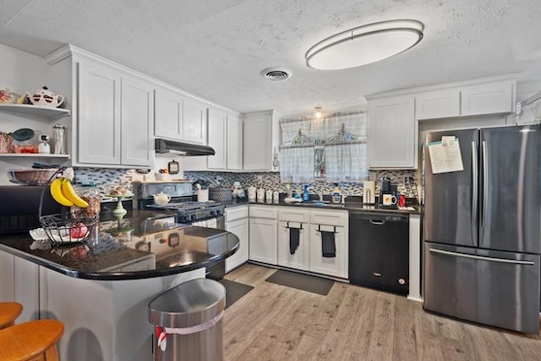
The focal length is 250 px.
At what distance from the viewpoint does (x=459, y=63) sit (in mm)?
2292

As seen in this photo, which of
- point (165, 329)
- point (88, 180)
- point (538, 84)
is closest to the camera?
point (165, 329)

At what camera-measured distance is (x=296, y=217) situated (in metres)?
3.31

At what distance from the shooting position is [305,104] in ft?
11.5

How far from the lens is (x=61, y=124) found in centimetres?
200

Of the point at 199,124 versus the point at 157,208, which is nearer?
the point at 157,208

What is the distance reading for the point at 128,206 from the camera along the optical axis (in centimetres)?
271

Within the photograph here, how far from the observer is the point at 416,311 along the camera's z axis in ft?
8.04

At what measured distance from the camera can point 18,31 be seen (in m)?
1.66

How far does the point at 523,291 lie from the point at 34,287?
11.3 feet

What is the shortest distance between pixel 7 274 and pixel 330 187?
343 centimetres

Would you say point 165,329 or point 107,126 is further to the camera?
point 107,126

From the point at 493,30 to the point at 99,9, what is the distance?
257 cm

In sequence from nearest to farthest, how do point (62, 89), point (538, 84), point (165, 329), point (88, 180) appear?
1. point (165, 329)
2. point (62, 89)
3. point (88, 180)
4. point (538, 84)

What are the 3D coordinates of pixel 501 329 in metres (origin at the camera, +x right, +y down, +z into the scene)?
(1.92, 1.24, 2.20)

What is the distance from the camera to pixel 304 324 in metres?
2.18

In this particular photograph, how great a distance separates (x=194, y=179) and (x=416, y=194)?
2.95 meters

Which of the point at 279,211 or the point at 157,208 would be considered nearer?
the point at 157,208

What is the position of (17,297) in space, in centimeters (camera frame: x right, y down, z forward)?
(-155, 72, 148)

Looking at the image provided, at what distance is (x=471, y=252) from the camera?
2267 mm

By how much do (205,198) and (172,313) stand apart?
239 cm

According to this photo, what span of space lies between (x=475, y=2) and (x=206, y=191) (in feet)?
9.89

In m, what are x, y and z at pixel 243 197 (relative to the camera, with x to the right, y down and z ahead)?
(-0.45, 0.28, 4.17)
